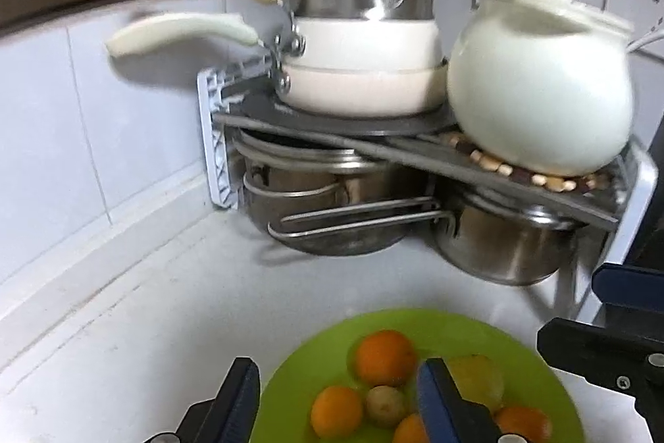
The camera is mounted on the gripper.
Going by the picture, should the white ceramic pot near (x=541, y=95) be shifted left or right to make it more off-centre?
right

Suppose the image is mirrored across its vertical midline. Is the lime green plate near (x=525, y=356) then left or right of centre?
left

Would a sticker reading 'bigger of the pair' be misplaced if it went on the small brownish fruit near (x=384, y=404) rather than the white ceramic pot near (x=541, y=95)?
yes

If a camera held a short fixed distance away must tile images to capture a whole object, which of the white ceramic pot near (x=541, y=95) or the small brownish fruit near (x=384, y=404) would need more tiles?
the white ceramic pot

Compared with the left side of the image, does the right side show more or less of the corner rack near (x=497, y=176)?
more

